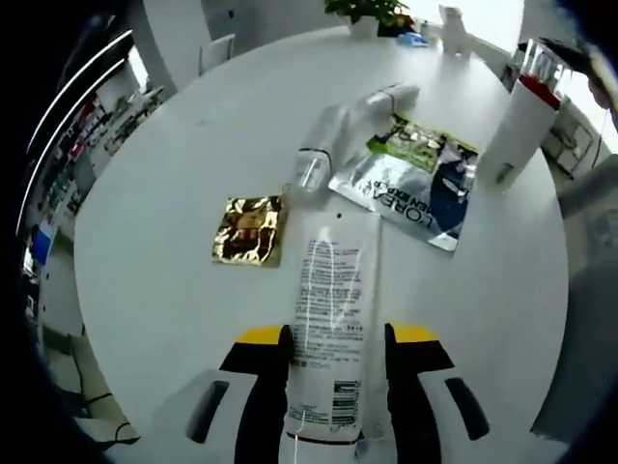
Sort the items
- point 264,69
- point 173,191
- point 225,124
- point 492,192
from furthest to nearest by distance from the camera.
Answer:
point 264,69
point 225,124
point 173,191
point 492,192

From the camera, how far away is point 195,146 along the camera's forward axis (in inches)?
9.37

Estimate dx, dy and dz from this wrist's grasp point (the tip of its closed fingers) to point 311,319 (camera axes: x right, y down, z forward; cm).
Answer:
(-0.8, -0.6, -1.9)

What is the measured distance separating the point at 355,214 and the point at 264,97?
0.963 feet

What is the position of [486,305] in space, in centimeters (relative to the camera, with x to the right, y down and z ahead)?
(12.1, 5.3, 11.8)

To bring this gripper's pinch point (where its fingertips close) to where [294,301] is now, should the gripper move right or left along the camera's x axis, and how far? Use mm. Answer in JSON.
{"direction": "left", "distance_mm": 22}

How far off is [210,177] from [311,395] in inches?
9.03

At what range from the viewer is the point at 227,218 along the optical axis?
0.553ft

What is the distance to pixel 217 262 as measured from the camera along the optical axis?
0.498 ft

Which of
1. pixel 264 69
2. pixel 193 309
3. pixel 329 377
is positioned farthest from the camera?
pixel 264 69

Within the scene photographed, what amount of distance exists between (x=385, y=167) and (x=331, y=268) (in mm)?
111

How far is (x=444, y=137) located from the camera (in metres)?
0.197

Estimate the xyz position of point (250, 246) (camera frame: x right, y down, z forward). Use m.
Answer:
(-0.063, 0.006, 0.154)

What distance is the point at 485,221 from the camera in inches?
5.81

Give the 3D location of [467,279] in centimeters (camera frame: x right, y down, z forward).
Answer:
(10.6, 3.2, 12.9)

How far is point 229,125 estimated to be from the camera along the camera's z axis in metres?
0.250

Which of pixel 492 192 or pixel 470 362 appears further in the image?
pixel 492 192

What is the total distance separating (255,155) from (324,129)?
0.281ft

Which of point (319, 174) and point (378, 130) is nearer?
point (319, 174)

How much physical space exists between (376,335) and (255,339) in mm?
76

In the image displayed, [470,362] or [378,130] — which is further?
[378,130]

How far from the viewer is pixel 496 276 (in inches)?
4.95

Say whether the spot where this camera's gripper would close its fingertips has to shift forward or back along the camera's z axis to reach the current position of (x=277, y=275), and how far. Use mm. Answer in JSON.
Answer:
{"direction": "forward", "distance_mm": 19}

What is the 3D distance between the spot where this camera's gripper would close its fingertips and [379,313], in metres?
0.036

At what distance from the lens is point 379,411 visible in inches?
3.74

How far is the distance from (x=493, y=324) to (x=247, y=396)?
0.167 meters

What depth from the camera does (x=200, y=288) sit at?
0.142m
